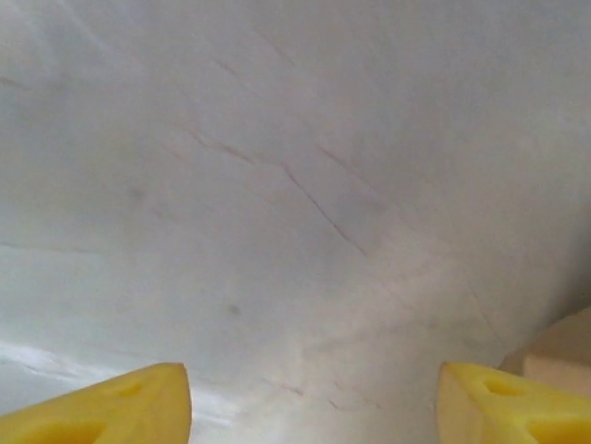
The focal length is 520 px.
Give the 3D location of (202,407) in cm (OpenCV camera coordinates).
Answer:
(-3.7, 7.4, 21.0)

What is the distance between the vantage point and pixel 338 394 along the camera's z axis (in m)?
0.242

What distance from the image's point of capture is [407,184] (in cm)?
22.9

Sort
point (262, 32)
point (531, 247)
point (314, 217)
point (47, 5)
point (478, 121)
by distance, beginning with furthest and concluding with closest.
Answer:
point (531, 247) > point (478, 121) > point (314, 217) > point (262, 32) > point (47, 5)

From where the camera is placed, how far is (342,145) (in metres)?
0.208

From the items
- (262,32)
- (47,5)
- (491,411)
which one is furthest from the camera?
(262,32)

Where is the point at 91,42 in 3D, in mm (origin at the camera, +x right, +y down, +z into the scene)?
(-63, -55, 156)

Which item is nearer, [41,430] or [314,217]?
[41,430]

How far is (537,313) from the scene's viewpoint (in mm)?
301

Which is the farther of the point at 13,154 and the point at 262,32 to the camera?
the point at 262,32

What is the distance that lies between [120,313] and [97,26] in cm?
9.6

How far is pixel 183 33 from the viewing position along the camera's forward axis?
0.551 feet

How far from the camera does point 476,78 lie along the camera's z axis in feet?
0.760

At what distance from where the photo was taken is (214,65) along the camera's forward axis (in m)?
0.175

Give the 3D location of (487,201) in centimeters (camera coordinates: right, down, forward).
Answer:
(9.7, -1.0, 25.6)

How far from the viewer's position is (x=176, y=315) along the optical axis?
19.4cm

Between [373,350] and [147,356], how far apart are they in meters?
0.106

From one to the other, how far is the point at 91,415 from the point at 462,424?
0.180ft

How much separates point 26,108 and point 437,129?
0.163 meters

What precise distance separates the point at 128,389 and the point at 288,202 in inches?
5.05

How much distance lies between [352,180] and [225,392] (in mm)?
101

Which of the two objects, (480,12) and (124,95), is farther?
(480,12)

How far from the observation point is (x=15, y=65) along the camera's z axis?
149mm
